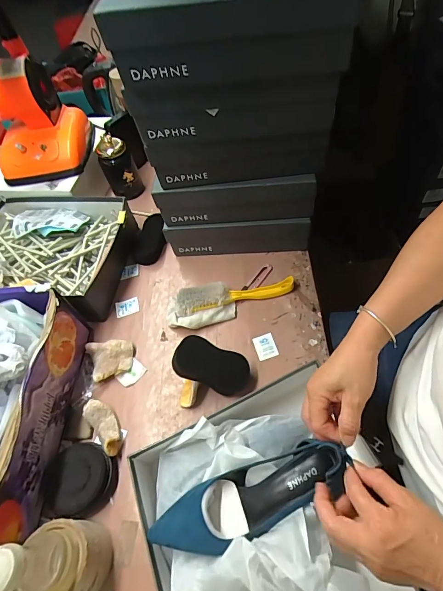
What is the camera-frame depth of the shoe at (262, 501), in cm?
41.3
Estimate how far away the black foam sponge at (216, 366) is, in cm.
57.8
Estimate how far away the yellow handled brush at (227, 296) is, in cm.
69.3
